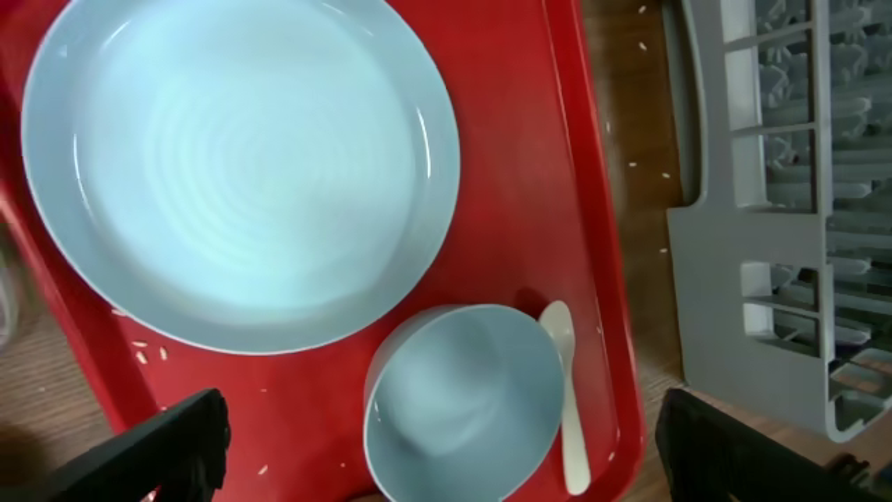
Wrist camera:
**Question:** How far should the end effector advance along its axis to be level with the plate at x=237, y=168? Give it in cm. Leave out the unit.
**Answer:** 14.3

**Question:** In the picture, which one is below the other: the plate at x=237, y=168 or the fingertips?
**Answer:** the fingertips

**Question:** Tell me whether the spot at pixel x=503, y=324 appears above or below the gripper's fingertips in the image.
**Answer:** above

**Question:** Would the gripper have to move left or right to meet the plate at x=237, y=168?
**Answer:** left

